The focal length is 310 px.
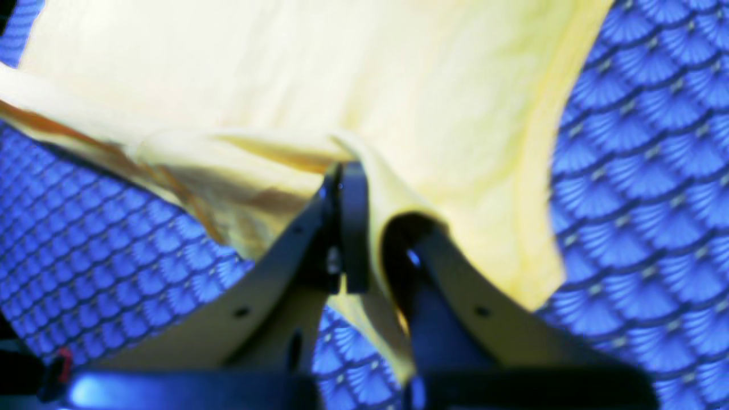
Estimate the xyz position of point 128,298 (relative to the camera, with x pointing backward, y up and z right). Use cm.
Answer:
(-29.1, -8.7, -22.3)

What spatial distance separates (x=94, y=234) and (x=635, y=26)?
18.74 inches

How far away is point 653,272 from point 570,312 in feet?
0.153

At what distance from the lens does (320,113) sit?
23.8cm

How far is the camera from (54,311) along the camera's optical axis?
32.1 centimetres

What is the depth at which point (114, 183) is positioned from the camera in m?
0.315

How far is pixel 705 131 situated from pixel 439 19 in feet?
0.548

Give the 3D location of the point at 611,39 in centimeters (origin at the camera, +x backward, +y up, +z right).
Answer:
(-18.4, 9.9, 14.6)

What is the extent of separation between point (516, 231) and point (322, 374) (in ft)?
0.516

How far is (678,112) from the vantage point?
16.9 cm

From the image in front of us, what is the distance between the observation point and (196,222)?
27.5 centimetres

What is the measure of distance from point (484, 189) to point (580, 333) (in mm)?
95

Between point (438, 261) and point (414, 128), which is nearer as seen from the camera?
point (438, 261)

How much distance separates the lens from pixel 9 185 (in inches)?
14.68

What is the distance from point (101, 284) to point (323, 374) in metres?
0.252

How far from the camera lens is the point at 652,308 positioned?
0.533ft

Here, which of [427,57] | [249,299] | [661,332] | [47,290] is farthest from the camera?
[47,290]

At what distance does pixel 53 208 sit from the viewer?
1.117ft

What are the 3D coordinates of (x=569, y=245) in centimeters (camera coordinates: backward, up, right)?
(-17.8, -2.3, 11.7)

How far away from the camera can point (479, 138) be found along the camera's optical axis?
0.199 metres

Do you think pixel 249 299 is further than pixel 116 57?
No

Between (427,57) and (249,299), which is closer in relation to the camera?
(249,299)

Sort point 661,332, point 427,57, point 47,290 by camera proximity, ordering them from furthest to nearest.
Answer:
1. point 47,290
2. point 427,57
3. point 661,332
